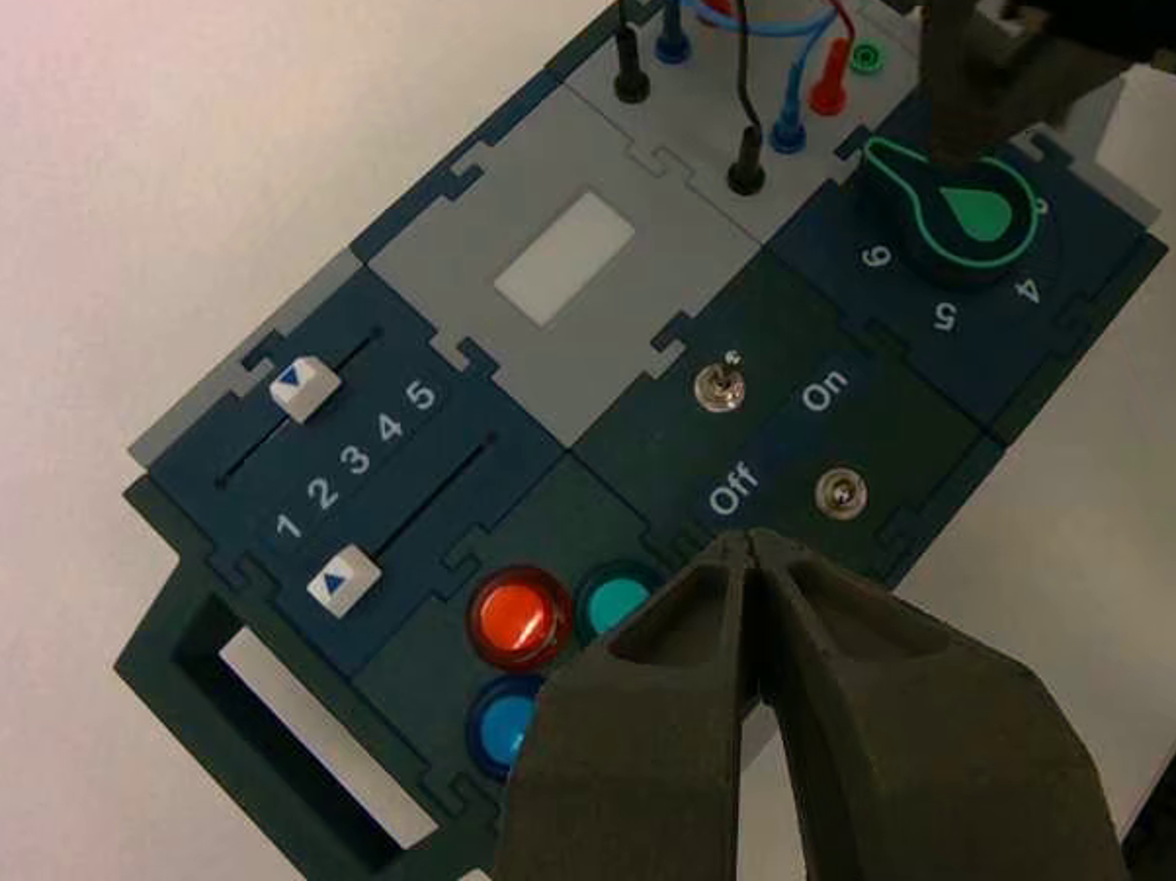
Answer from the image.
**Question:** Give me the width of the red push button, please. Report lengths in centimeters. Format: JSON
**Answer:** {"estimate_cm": 3.2}

